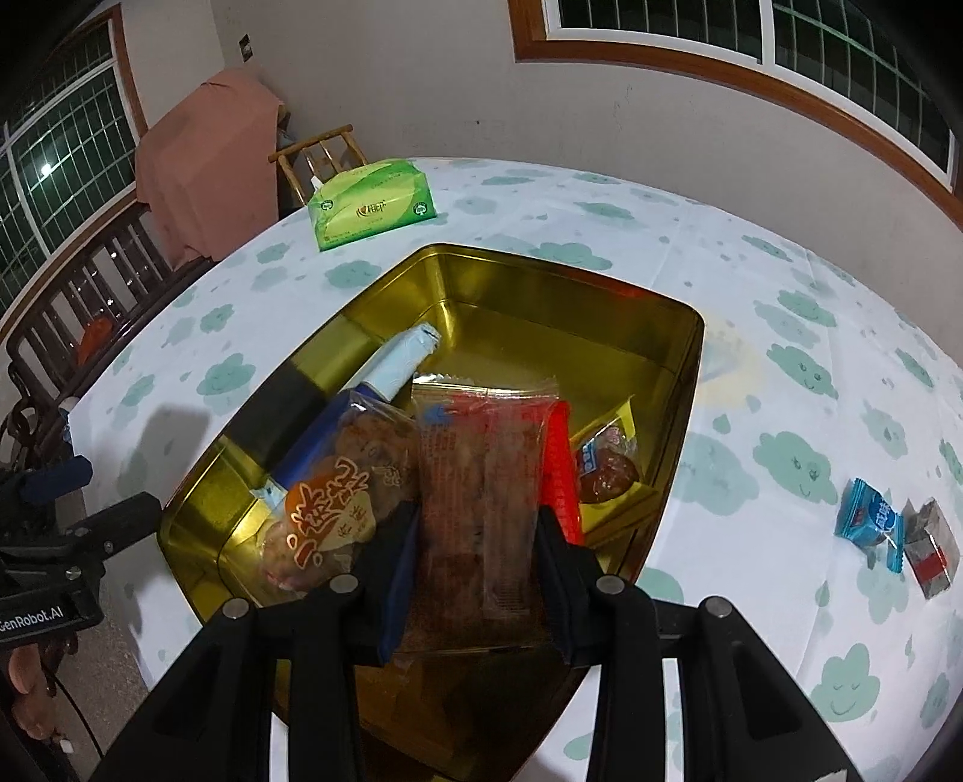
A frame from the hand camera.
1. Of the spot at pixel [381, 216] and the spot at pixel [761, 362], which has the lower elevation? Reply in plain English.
The one that's lower is the spot at pixel [761, 362].
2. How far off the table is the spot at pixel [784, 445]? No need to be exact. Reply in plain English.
The spot at pixel [784, 445] is 0 inches above the table.
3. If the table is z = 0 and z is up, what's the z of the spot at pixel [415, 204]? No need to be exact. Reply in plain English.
Relative to the table, the height of the spot at pixel [415, 204] is 1 inch.
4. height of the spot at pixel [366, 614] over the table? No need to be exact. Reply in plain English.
Relative to the table, the height of the spot at pixel [366, 614] is 3 inches.
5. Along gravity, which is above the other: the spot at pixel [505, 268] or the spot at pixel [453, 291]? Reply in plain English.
The one that's higher is the spot at pixel [505, 268].
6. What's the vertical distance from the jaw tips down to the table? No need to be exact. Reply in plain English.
The fingertips are 1 inch off the table.
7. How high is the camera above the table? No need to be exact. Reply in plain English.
The camera is 6 inches above the table.
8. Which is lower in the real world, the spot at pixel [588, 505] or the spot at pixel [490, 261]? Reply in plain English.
Of the spot at pixel [588, 505] and the spot at pixel [490, 261], the spot at pixel [588, 505] is lower.
